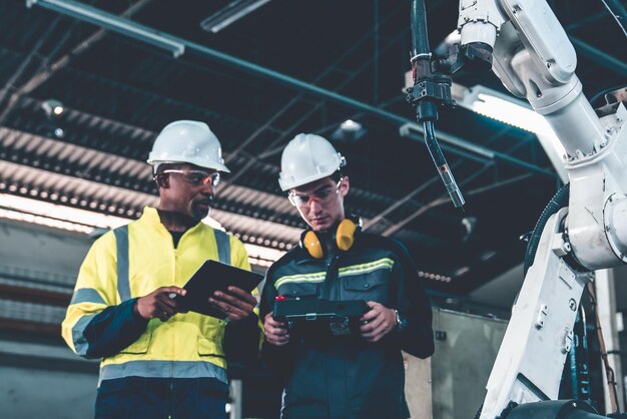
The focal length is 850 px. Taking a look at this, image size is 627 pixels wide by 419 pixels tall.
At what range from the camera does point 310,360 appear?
3564 millimetres

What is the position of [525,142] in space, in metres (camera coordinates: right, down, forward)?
(3.49, -1.10, 14.01)

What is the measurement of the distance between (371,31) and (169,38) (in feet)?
10.7

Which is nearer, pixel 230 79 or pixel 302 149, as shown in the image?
pixel 302 149

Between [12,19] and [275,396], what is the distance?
20.7 ft

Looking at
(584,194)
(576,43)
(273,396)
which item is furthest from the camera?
(576,43)

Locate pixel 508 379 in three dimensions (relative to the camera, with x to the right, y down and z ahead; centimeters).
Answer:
(63, 55, 276)

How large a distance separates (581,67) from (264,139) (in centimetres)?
465

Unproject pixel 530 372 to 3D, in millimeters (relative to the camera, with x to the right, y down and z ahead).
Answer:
(720, 540, 2818)

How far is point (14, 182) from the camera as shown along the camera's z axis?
11.7 meters

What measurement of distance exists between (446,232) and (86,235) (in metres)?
7.92

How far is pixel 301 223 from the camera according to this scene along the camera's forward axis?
14.4 m

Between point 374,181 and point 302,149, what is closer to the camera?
point 302,149

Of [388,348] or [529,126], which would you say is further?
[529,126]

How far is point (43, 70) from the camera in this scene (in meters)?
10.6

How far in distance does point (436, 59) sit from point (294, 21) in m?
8.21

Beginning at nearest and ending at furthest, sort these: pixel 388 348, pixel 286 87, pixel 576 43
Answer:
pixel 388 348 < pixel 576 43 < pixel 286 87

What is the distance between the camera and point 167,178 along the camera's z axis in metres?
3.90

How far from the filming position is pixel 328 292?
368 cm

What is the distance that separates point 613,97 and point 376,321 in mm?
1264

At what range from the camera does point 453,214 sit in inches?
612

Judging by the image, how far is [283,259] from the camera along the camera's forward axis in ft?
13.0

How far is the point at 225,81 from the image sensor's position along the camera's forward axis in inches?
449
